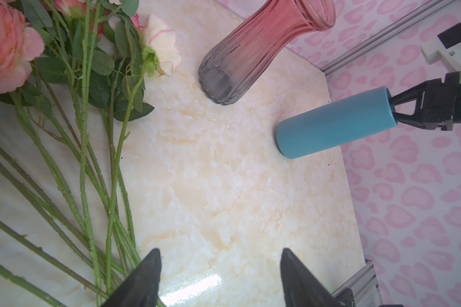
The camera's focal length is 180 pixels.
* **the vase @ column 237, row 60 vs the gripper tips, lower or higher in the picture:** higher
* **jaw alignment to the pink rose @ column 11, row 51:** 17 cm left, then 10 cm up
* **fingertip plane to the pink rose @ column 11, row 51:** 11 cm
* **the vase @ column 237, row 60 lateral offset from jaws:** 3 cm right
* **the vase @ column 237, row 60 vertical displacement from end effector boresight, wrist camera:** 9 cm up
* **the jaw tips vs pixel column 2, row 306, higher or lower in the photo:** higher
